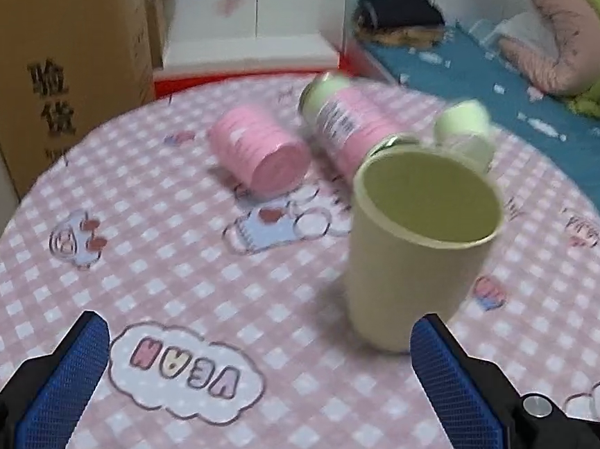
Operator: How much length does the pink can seen at x=260, y=152 have? Tell me briefly.
Robot: Estimated 8.5 cm.
Operator: What would you say the width of the pink can seen at x=260, y=152 is? Answer in a sentence.
Robot: I'd say 5.7 cm.
Operator: i need the depth for the tall can seen at x=347, y=120
Answer in a sentence.
Robot: That's 34.1 cm.
Operator: What's the spatial distance between the small green cup seen at x=463, y=128 and the pink can seen at x=260, y=152? Answer in a sentence.
Robot: That's roughly 19.2 cm.
Operator: Looking at this photo, what's the depth of the pink can seen at x=260, y=152? Answer in a sentence.
Robot: It's 32.2 cm away.
